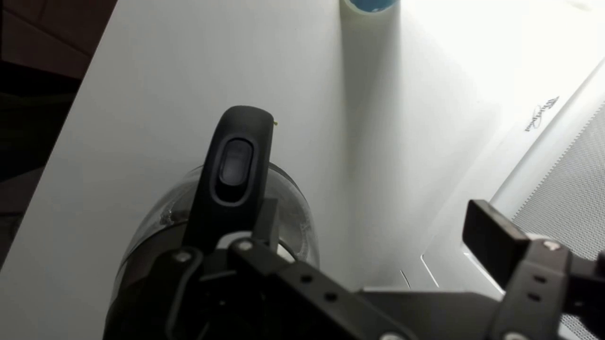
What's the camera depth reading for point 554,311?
78 millimetres
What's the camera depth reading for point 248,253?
110 millimetres
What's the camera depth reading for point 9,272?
407 millimetres
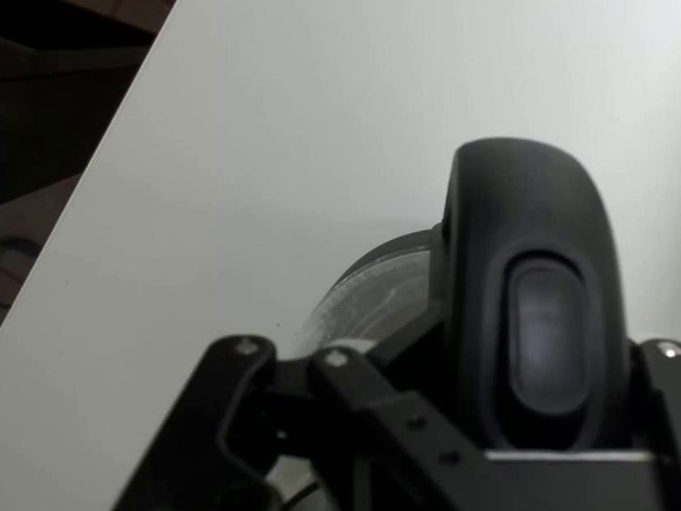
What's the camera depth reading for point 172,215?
331 millimetres
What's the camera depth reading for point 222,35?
295 millimetres
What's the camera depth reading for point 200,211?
328 millimetres
